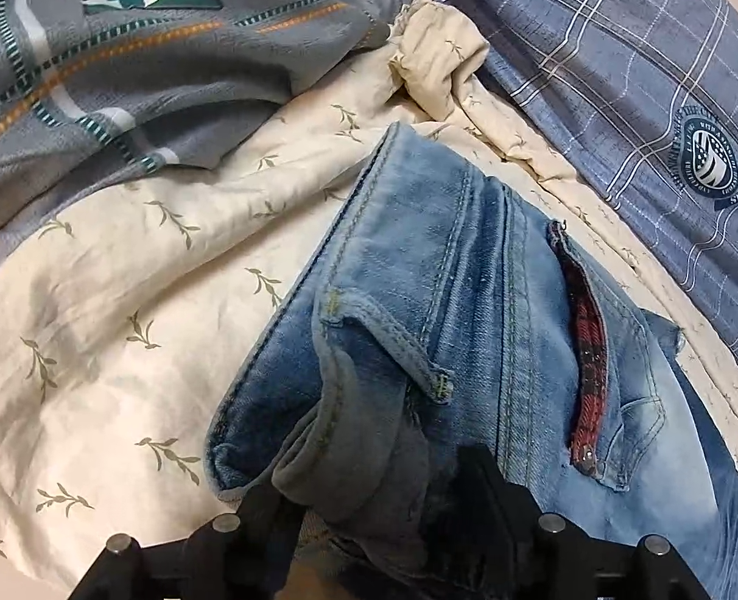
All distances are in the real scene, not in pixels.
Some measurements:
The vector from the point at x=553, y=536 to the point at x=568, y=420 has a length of 2.9 inches.
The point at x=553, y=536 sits 2.4 inches from the camera.
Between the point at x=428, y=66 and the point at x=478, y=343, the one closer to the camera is the point at x=478, y=343.
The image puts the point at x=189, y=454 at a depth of 4.3 inches.
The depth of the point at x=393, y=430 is 3.7 inches.
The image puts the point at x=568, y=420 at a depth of 4.8 inches.
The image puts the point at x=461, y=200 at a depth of 5.7 inches.
